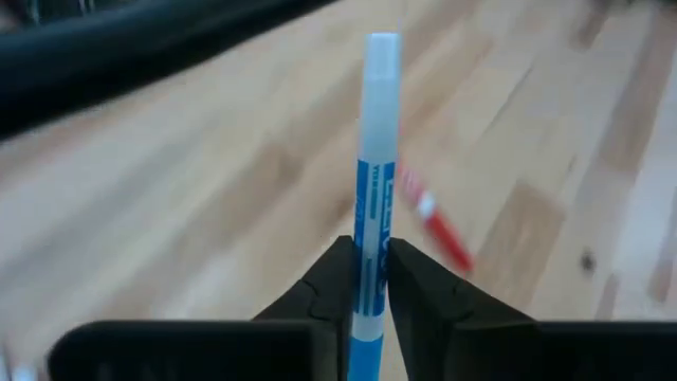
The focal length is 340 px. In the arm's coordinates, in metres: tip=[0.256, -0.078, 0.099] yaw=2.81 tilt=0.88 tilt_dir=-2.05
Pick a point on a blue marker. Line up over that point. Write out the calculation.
Blue marker: at (372, 170)
Going straight down, the gripper lands at: (372, 253)
Error right in the picture: about -0.006 m
Error up in the picture: about 0.012 m
Picture right, in the arm's axes = (cos(yaw), sin(yaw)) = (cos(2.81), sin(2.81)) = (-0.946, 0.326)
Picture up, in the arm's axes = (-sin(yaw), cos(yaw)) = (-0.326, -0.946)
Move = error right * picture right + error up * picture up = -0.006 * (-0.946, 0.326) + 0.012 * (-0.326, -0.946) = (0.002, -0.013) m
New position = tip + move = (0.256, -0.078) + (0.002, -0.013) = (0.258, -0.091) m
Distance to move = sqrt(0.002^2 + (-0.013)^2) = 0.013 m
Lined up to begin with (within 0.02 m)? 0.013 < 0.02, so yes
